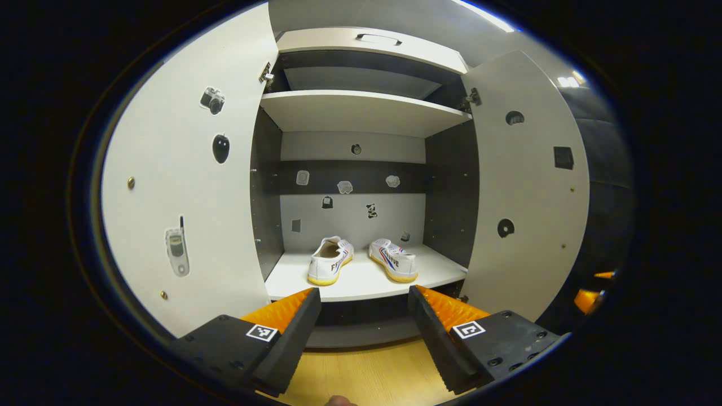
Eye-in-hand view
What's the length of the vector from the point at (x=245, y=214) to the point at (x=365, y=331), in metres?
Just about 0.435 m.

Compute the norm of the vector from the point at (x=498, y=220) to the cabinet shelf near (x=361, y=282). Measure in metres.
It's about 0.325 m.

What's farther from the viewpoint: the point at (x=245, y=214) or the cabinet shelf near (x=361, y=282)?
My answer is the cabinet shelf near (x=361, y=282).

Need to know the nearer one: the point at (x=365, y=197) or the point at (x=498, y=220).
The point at (x=498, y=220) is closer to the camera.

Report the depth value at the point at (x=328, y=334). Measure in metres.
The camera is 0.349 m from the point at (x=328, y=334).

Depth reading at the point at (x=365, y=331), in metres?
It's roughly 0.369 m from the lens.

